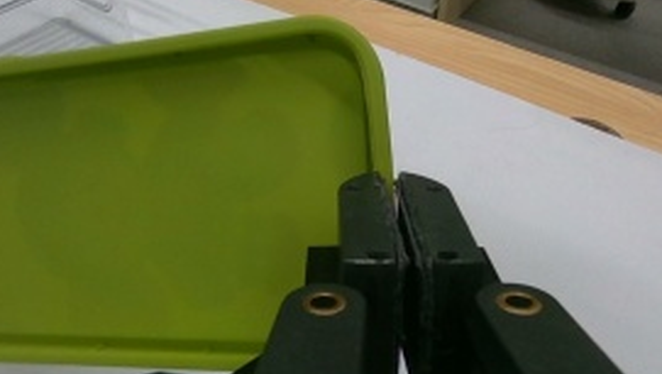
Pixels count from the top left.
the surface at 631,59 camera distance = 148 centimetres
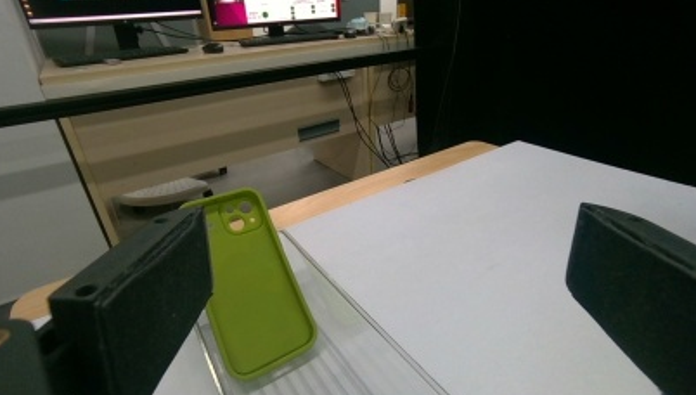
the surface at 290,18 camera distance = 173 centimetres
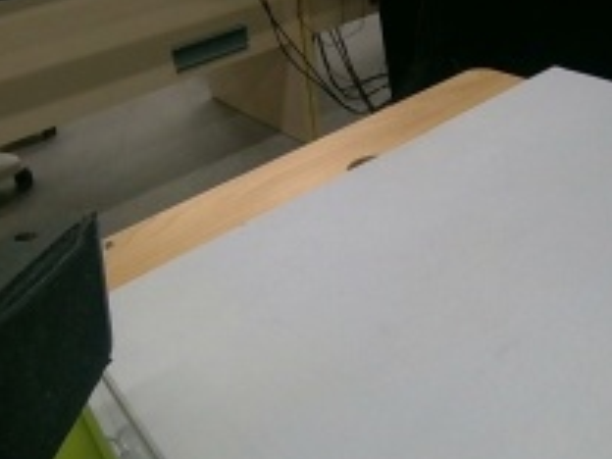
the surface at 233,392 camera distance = 35 centimetres
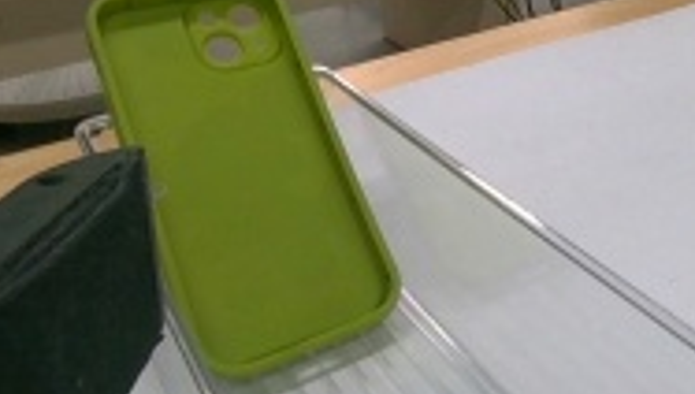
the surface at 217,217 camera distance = 30 centimetres
